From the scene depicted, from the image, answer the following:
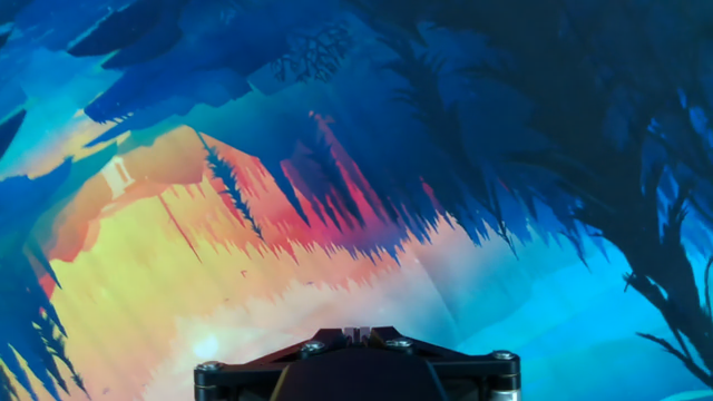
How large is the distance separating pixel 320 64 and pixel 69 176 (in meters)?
0.23

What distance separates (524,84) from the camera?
434 mm

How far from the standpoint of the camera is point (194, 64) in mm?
432

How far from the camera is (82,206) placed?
0.43 meters

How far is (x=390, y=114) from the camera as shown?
43.3 centimetres

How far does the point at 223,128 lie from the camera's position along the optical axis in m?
0.43

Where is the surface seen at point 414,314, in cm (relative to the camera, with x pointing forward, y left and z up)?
(43.6, -4.7, -9.3)

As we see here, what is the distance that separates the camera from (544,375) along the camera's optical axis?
1.434 feet

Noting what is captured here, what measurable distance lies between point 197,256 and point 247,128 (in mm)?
118

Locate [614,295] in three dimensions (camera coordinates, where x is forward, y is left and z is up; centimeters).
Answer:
(43.7, -21.9, -7.6)

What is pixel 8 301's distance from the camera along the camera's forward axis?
1.421ft

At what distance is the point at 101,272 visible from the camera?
0.43 meters

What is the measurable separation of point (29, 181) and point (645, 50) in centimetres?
54.1

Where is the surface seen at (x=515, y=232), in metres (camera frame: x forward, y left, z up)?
(0.435, -0.133, -0.021)

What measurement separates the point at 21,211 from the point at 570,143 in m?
0.47

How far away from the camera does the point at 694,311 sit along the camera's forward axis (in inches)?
17.19

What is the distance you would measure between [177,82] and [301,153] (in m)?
0.12

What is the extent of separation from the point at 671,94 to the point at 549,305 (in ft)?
0.69
